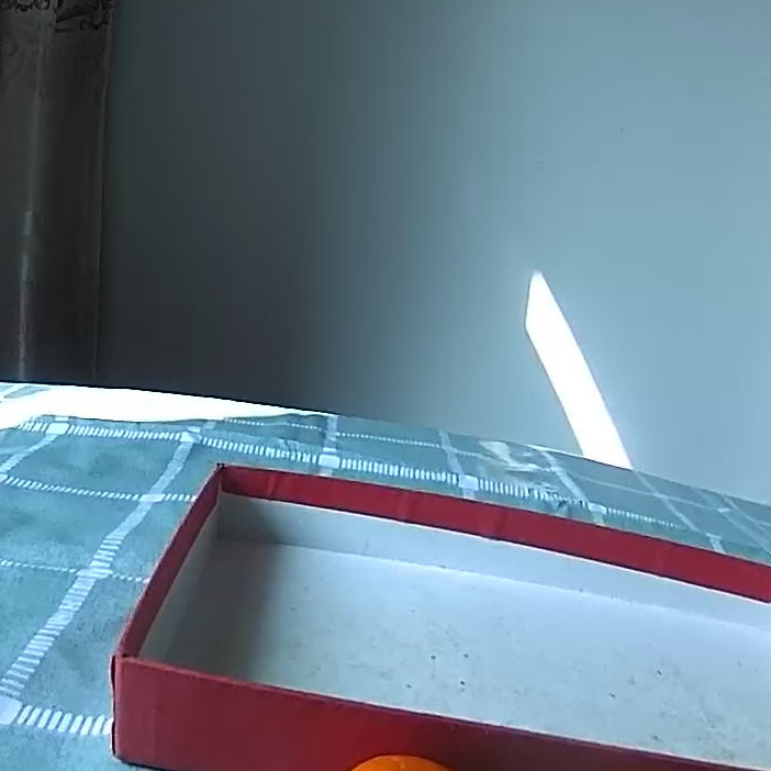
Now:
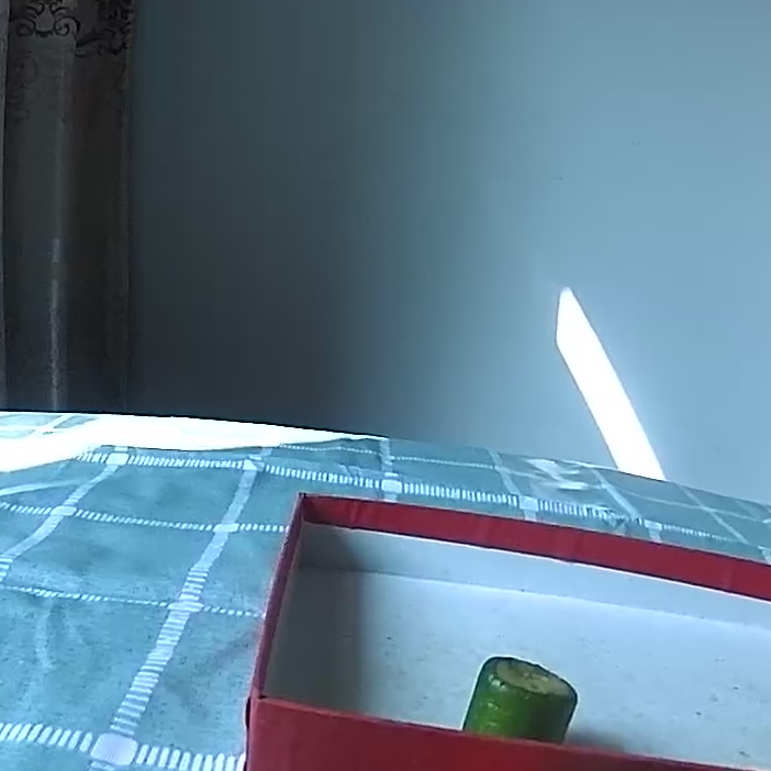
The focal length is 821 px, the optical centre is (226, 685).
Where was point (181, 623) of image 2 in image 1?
[87, 589]
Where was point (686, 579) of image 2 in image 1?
[622, 562]
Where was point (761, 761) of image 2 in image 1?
[675, 746]
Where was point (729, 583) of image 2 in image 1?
[667, 568]
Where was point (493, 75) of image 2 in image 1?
[474, 60]
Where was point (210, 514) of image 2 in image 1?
[139, 485]
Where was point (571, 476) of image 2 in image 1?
[522, 458]
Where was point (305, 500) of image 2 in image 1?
[222, 470]
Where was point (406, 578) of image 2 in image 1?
[325, 551]
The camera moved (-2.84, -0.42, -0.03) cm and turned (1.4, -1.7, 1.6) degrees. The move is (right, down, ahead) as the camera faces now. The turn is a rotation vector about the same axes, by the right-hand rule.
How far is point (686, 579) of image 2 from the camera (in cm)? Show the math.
Match in image 1: (622, 562)
Lens distortion: too large to triangulate
Depth by eye ≈ 34.6 cm
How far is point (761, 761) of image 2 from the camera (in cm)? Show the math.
Match in image 1: (675, 746)
Lens distortion: too large to triangulate
Depth by eye ≈ 25.2 cm
